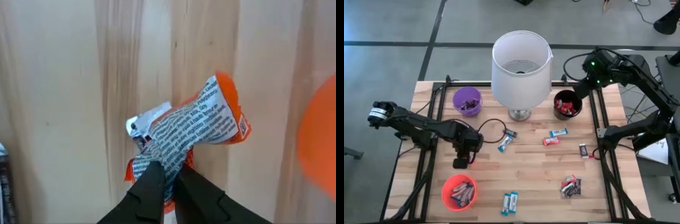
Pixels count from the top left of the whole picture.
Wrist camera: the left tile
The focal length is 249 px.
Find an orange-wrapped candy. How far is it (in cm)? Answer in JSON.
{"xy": [194, 131], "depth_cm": 9.5}
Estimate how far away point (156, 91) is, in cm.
15.7
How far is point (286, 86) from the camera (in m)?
0.172
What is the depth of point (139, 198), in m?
0.071
